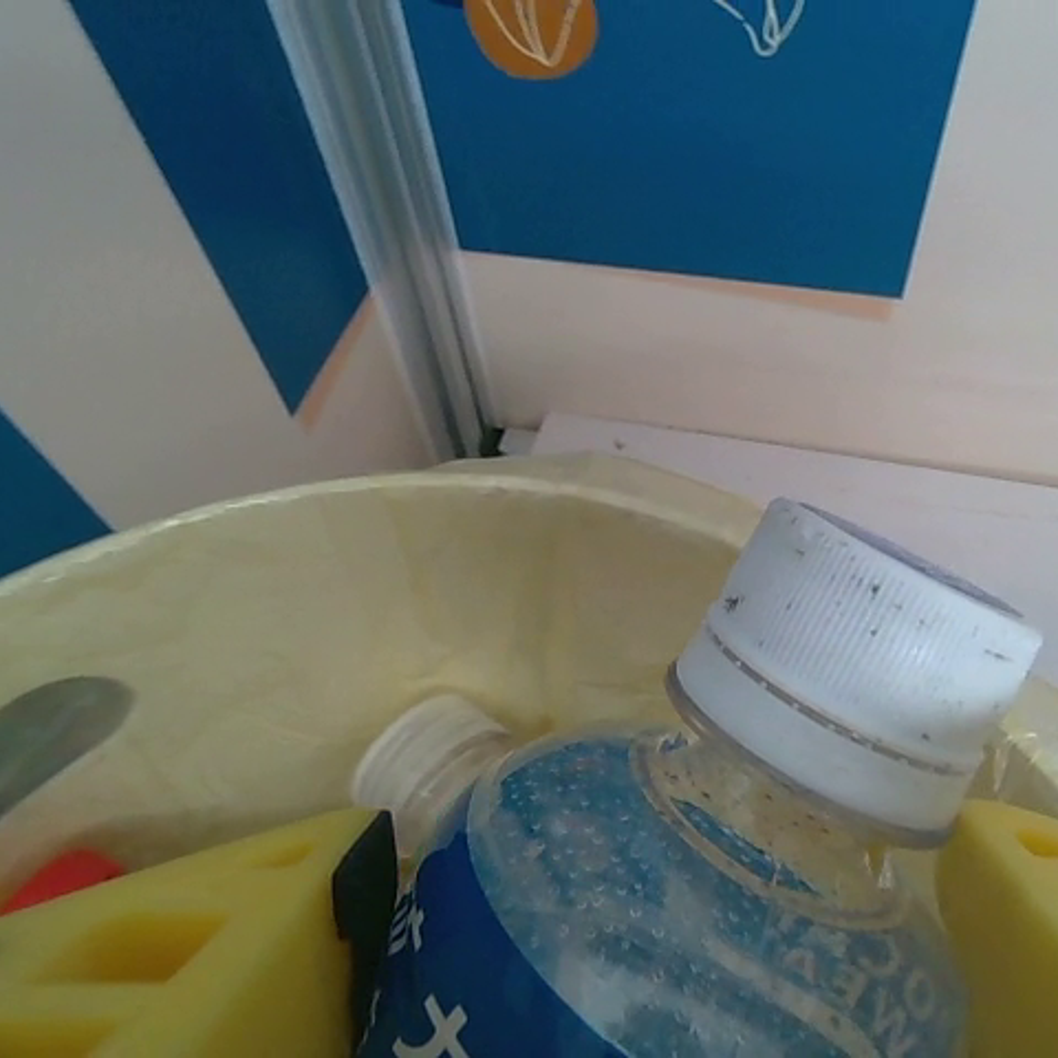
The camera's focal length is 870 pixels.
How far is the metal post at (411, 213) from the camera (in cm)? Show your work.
Physical span ≈ 5.4 cm
Endpoints: (351, 235), (445, 202)
Span in the image = √((445 - 351)² + (235 - 202)²) = 100 px
Depth = focal length · physical span / span in the image = 870 · 5.4 / 100 = 47.0 cm
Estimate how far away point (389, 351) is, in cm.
50.7
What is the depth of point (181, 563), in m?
0.178
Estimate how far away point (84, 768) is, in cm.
20.0
